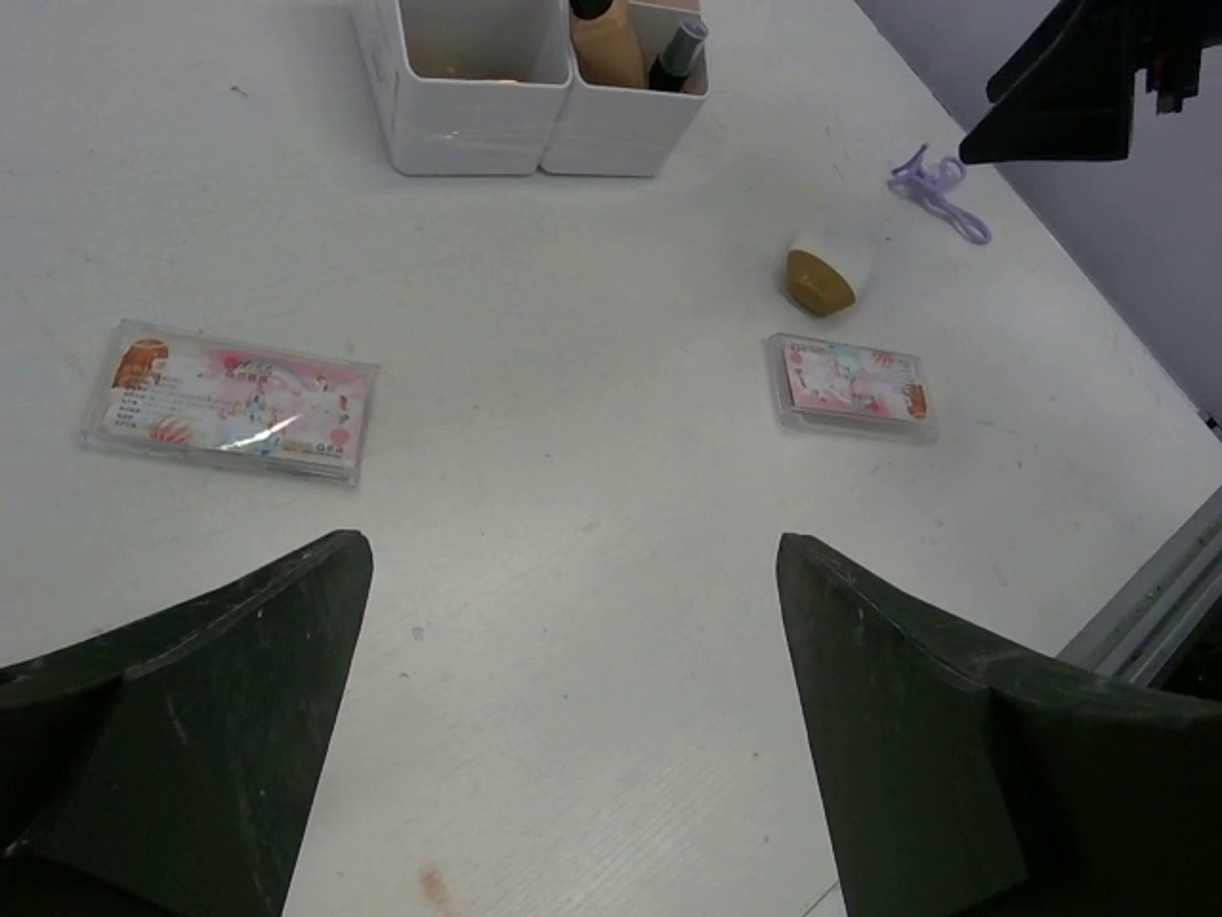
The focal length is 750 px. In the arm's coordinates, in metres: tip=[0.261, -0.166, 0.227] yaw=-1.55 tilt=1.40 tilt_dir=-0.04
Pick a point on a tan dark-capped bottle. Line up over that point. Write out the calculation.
Tan dark-capped bottle: pixel (615, 39)
Going straight down, the gripper lands at: (418, 723)
Offset right in the image ≈ 0.048 m
Offset up in the image ≈ 0.340 m
Image right, in the arm's axes = (cos(yaw), sin(yaw)) = (cos(-1.55), sin(-1.55)) = (0.021, -1.000)
Image up, in the arm's axes = (-sin(yaw), cos(yaw)) = (1.000, 0.021)
Move = offset right * image right + offset up * image up = 0.048 * (0.021, -1.000) + 0.340 * (1.000, 0.021) = (0.341, -0.041) m
Target = tip + move = (0.261, -0.166) + (0.341, -0.041) = (0.602, -0.207) m
Length of the move = sqrt(0.341^2 + (-0.041)^2) = 0.343 m
Lined up to begin with (within 0.02 m)? 0.343 >= 0.02, so no
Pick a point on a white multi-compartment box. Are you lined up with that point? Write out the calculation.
White multi-compartment box: pixel (516, 86)
Going straight down, the gripper lands at: (418, 723)
Offset right in the image ≈ 0.002 m
Offset up in the image ≈ 0.319 m
Image right, in the arm's axes = (cos(yaw), sin(yaw)) = (cos(-1.55), sin(-1.55)) = (0.021, -1.000)
Image up, in the arm's axes = (-sin(yaw), cos(yaw)) = (1.000, 0.021)
Move = offset right * image right + offset up * image up = 0.002 * (0.021, -1.000) + 0.319 * (1.000, 0.021) = (0.319, 0.005) m
Target = tip + move = (0.261, -0.166) + (0.319, 0.005) = (0.580, -0.161) m
Length of the move = sqrt(0.319^2 + 0.005^2) = 0.319 m
Lined up (within 0.02 m)? 0.319 >= 0.02, so no
